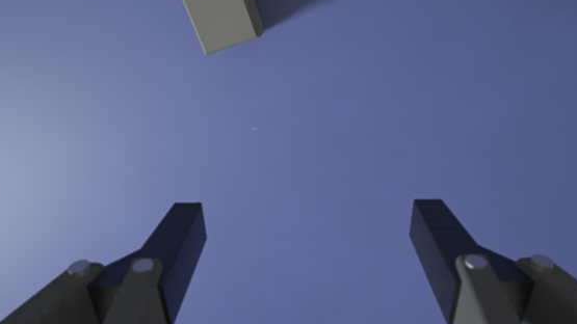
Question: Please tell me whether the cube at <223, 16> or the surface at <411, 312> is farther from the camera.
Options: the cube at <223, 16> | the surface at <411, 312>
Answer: the surface at <411, 312>

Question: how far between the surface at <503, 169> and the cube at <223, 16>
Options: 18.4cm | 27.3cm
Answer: 18.4cm

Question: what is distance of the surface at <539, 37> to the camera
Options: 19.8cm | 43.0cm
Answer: 19.8cm

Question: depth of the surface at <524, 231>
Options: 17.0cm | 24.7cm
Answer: 24.7cm

